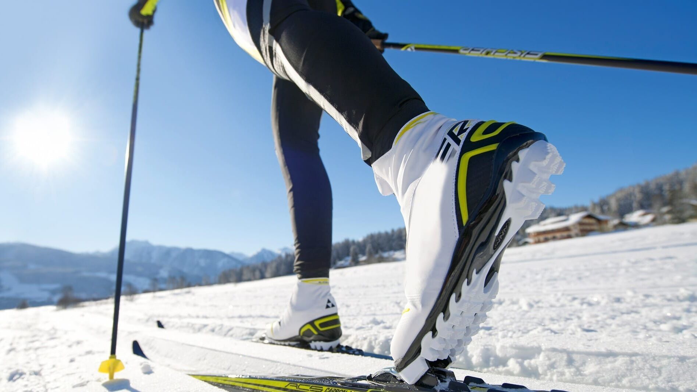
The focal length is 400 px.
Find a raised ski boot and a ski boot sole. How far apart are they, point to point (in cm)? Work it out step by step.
Raised ski boot: pixel (458, 225), depth ≈ 36.1 cm
Ski boot sole: pixel (497, 238), depth ≈ 36.9 cm
Offset across the image ≈ 4.0 cm
Depth offset = 36.9 - 36.1 = 0.8 cm
Distance = √(offset across the image² + depth offset²) = √(4.0² + 0.8²) = 4.1 cm
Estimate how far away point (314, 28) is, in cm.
43.8
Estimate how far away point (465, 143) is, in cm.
36.6
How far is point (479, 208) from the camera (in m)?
0.354
